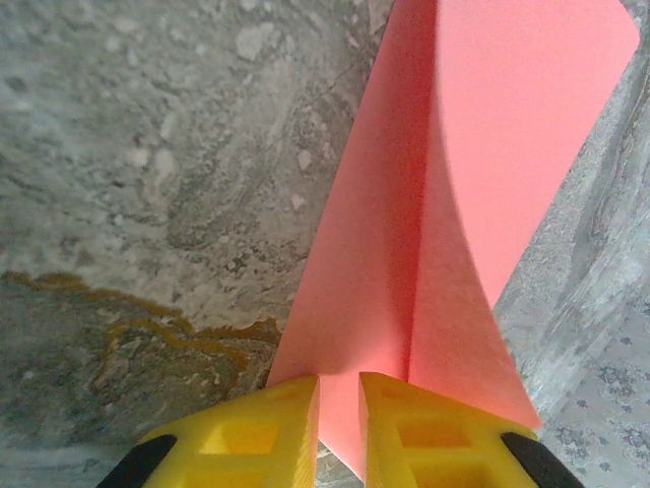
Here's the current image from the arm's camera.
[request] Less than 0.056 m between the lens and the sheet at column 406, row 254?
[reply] nope
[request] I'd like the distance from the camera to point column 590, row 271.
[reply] approximately 0.237 m
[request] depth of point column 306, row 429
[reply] approximately 0.066 m
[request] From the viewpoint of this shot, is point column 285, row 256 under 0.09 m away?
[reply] yep
